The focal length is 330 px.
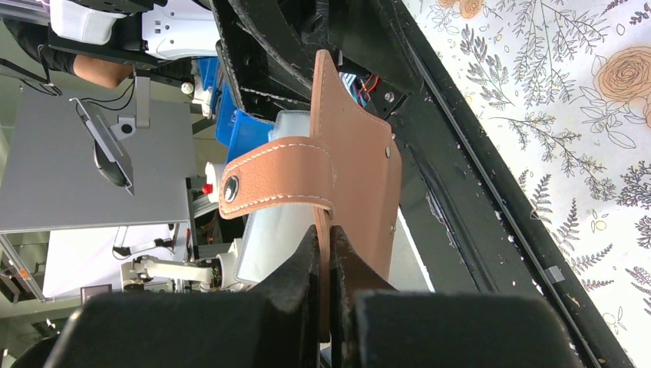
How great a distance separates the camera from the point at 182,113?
8.496ft

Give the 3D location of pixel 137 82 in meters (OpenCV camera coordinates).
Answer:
(-0.424, -0.235, 0.732)

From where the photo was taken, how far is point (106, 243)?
2.925m

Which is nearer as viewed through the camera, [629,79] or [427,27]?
[629,79]

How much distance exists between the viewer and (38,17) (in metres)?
0.609

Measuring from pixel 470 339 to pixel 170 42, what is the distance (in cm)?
49.9

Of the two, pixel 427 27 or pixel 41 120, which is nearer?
pixel 427 27

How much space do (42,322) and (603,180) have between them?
4.261 meters

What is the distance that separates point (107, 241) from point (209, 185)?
282.3cm

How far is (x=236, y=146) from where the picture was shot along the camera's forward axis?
770 millimetres

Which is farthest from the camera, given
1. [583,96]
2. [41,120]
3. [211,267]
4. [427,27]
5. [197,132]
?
[197,132]

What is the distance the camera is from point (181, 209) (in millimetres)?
2238

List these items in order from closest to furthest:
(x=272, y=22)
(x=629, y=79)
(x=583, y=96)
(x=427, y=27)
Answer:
(x=272, y=22), (x=629, y=79), (x=583, y=96), (x=427, y=27)

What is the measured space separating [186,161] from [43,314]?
7.221 feet

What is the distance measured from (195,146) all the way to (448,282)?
8.458 feet

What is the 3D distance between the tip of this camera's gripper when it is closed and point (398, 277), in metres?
0.341

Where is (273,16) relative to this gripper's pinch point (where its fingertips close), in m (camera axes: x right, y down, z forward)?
(-0.024, -0.096, 0.000)

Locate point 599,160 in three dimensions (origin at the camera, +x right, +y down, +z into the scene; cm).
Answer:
(21.7, -2.2, 26.2)

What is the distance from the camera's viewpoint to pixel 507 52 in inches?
12.82

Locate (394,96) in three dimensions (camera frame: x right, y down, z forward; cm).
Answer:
(9.1, -12.6, 45.6)

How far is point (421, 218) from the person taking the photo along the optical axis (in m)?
0.419

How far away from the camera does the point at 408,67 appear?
206 mm

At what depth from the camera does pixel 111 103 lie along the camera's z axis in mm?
770

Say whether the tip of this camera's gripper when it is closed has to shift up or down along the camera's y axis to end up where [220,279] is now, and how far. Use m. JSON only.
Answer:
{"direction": "down", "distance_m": 0.253}

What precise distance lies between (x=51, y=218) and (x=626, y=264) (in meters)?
2.384

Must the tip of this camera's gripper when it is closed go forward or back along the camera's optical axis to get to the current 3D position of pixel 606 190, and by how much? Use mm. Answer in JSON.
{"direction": "forward", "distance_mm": 110}

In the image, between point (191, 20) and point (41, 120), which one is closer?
point (191, 20)
